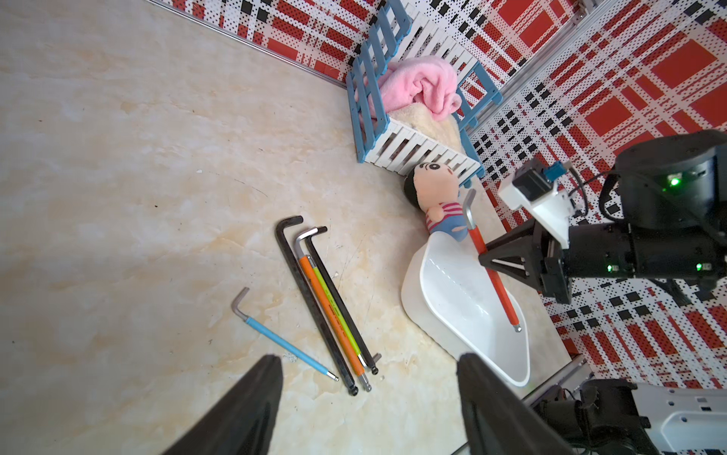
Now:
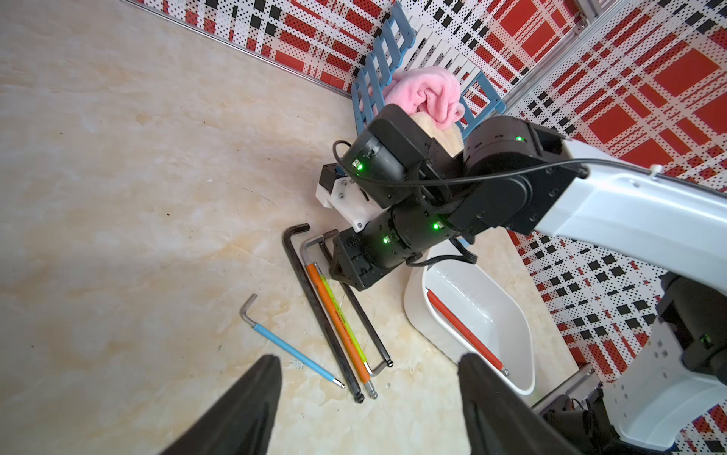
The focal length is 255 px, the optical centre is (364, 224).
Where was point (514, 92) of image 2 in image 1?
[511, 84]
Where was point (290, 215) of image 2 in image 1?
[283, 207]
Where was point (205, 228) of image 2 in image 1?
[195, 220]
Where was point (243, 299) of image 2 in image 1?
[234, 293]
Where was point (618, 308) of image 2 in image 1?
[611, 300]
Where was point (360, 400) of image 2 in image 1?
[354, 393]
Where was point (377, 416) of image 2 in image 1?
[371, 409]
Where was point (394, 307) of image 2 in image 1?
[389, 300]
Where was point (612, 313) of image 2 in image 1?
[605, 305]
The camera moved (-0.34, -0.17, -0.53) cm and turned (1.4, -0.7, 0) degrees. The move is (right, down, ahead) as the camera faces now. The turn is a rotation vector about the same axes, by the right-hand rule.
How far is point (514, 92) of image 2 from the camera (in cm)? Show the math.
In image 1: (511, 84)
Lens distortion: small, but non-square pixels can throw off triangulation
Estimated depth ~ 82.2 cm
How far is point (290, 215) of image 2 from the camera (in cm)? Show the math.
In image 1: (283, 207)
Lens distortion: small
With the camera's turn undone = (283, 207) rotated by (-1.4, 0.7, 0) degrees = (287, 213)
Shift in x = 287 - 290 = -3 px, too small to triangulate
Estimated depth ~ 38.8 cm
